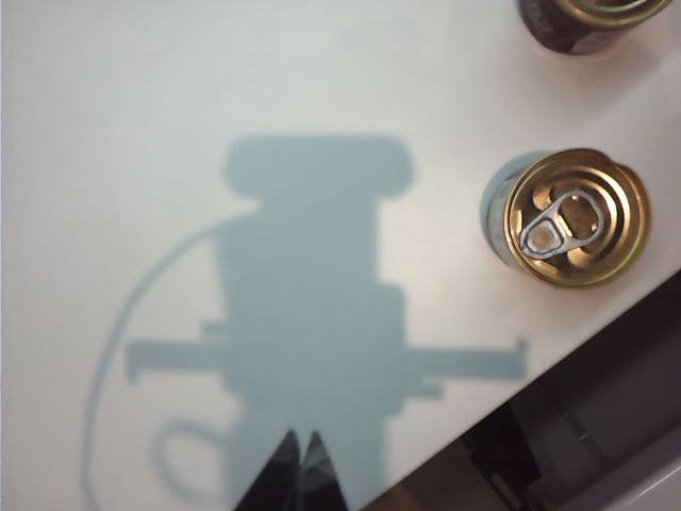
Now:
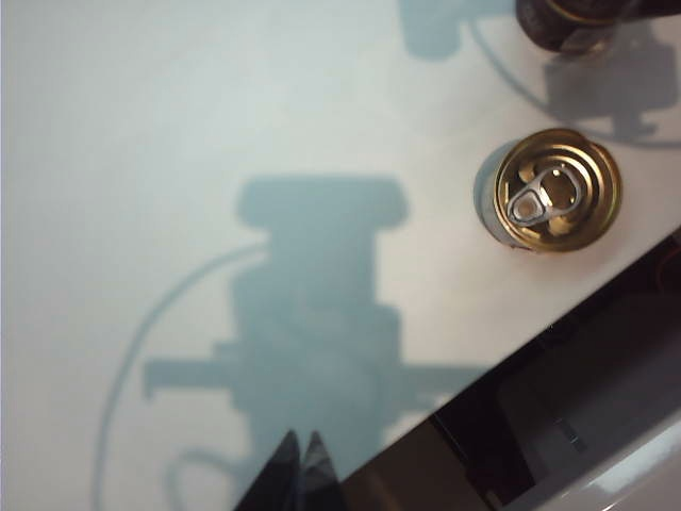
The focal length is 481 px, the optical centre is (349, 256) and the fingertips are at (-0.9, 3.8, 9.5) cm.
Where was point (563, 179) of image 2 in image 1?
[583, 204]
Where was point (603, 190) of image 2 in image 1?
[629, 217]
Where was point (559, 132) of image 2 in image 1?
[579, 152]
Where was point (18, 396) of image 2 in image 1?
out of view
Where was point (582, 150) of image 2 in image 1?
[606, 173]
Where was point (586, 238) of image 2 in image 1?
[607, 274]
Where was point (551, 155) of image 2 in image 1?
[570, 178]
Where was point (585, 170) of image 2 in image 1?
[609, 196]
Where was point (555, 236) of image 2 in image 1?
[574, 269]
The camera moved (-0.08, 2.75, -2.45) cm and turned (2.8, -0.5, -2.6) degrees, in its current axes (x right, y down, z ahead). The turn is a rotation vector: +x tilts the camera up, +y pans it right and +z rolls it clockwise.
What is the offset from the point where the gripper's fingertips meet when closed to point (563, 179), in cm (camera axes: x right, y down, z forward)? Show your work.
Same point in image 1: (583, 204)
Lens distortion: small
Without the rotation = (583, 204) rotated by (-2.8, 0.5, 2.6) degrees = (589, 238)
Shift in y = 238 - 179 = 59 px
Pixels from centre = 238 - 256 = -18 px
Depth = (focal length * move down - pixels from centre * move ahead) / shift = (481 * 2.75 - (-18) * (-2.45)) / 59 = (1322.75 - 44.1) / 59 = 1278.65 / 59 = 21.7 cm
Right of the camera = (x - centre x) * depth / focal length = (563 - 349) * 21.7 / 481 = 9.7 cm
Down from the camera = (y - centre y) * depth / focal length = (179 - 256) * 21.7 / 481 = -3.5 cm
Offset = (right, down, depth) - fingertips = (9.7, -3.5, 21.7) - (-0.9, 3.8, 9.5) = (10.6, -7.3, 12.2) cm
Is that point where the fingertips would close? no
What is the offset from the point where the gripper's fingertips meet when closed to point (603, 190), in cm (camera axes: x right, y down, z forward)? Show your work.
Same point in image 1: (629, 217)
Lens distortion: small
Without the rotation = (629, 217) rotated by (-2.8, 0.5, 2.6) degrees = (635, 253)
Shift in y = 253 - 190 = 63 px
Pixels from centre = 253 - 256 = -3 px
Depth = (focal length * move down - pixels from centre * move ahead) / shift = (481 * 2.75 - (-3) * (-2.45)) / 63 = (1322.75 - 7.35) / 63 = 1315.4 / 63 = 20.9 cm
Right of the camera = (x - centre x) * depth / focal length = (603 - 349) * 20.9 / 481 = 11.0 cm
Down from the camera = (y - centre y) * depth / focal length = (190 - 256) * 20.9 / 481 = -2.9 cm
Offset = (right, down, depth) - fingertips = (11.0, -2.9, 20.9) - (-0.9, 3.8, 9.5) = (11.9, -6.7, 11.4) cm
Is that point where the fingertips would close? no
